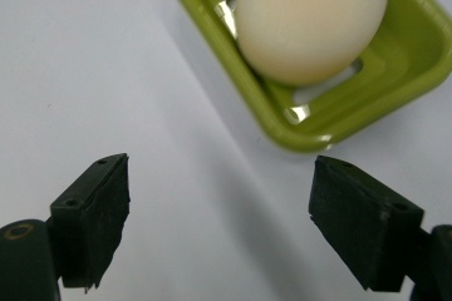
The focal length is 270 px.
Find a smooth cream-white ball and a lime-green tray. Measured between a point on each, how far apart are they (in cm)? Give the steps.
Smooth cream-white ball: pixel (305, 36), depth ≈ 11.4 cm
Lime-green tray: pixel (408, 59), depth ≈ 13.4 cm
Difference in the image plane ≈ 6.0 cm
Depth difference = 13.4 − 11.4 = 2.0 cm
Distance = √(difference in the image plane² + depth difference²) = √(6.0² + 2.0²) = 6.3 cm
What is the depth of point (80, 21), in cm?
18.7
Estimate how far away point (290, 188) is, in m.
0.149
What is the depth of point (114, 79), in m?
0.176
